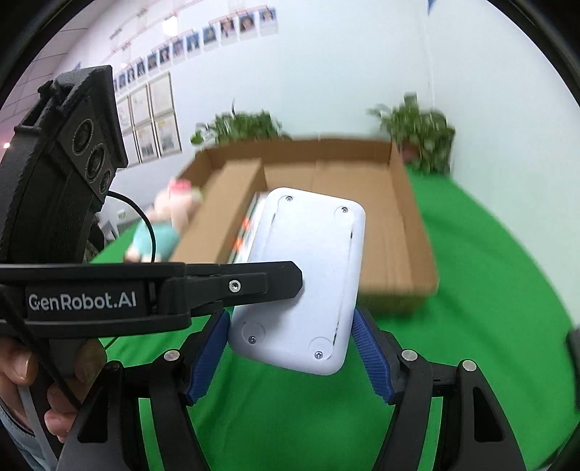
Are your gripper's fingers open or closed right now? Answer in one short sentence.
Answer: The gripper is open, with its fingers spread apart.
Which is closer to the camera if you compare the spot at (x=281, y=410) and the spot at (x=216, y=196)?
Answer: The spot at (x=281, y=410).
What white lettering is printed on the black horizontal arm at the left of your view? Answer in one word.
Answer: RayRobot.AI
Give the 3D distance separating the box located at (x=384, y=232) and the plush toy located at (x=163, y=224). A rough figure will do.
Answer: 36 cm.
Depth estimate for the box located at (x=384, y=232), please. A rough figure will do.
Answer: 35 cm.
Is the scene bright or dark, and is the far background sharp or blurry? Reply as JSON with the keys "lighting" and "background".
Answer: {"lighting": "bright", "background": "blurry"}
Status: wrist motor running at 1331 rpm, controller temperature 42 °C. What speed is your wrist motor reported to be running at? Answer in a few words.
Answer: 1331 rpm
